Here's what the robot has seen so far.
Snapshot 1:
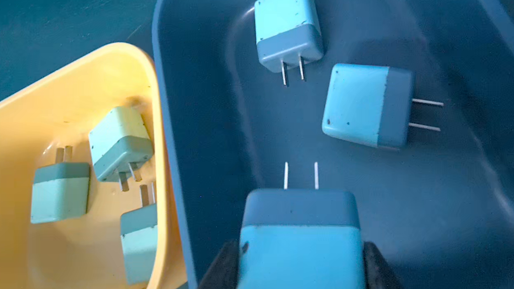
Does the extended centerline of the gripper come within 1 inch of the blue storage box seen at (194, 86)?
No.
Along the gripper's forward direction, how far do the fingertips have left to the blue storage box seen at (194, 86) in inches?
Roughly 4.1 inches.
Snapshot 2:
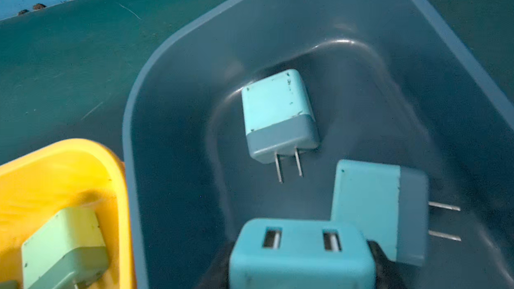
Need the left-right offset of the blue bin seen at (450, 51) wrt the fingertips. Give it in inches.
Should be 2.4 inches to the right.
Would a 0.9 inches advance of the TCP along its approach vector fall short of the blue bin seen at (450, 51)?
Yes.
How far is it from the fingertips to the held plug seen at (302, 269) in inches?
1.0 inches away.
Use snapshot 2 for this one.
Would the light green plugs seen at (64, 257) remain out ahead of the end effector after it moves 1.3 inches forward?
Yes.
